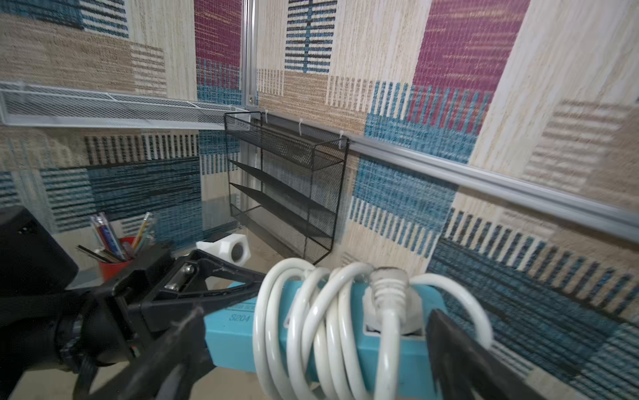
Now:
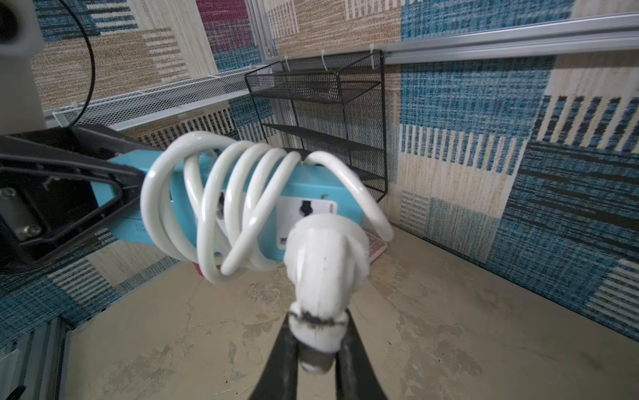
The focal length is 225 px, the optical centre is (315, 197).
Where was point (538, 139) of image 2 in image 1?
[445, 236]
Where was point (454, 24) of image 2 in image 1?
[401, 139]
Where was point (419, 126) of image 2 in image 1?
[366, 202]
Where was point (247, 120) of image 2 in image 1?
[213, 150]
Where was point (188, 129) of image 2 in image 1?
[146, 143]
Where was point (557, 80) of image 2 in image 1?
[459, 199]
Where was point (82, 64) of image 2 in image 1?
[49, 48]
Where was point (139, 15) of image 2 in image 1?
[134, 28]
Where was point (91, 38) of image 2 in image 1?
[71, 29]
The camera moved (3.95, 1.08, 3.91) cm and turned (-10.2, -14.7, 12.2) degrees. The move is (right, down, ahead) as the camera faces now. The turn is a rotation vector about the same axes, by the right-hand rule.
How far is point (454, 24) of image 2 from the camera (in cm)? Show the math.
Same point in image 1: (401, 139)
Lens distortion: small, but non-square pixels can throw off triangulation
Depth ≈ 34.4 cm
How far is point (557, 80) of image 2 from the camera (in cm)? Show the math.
Same point in image 1: (459, 199)
Lens distortion: small, but non-square pixels can throw off triangulation
Depth ≈ 29.6 cm
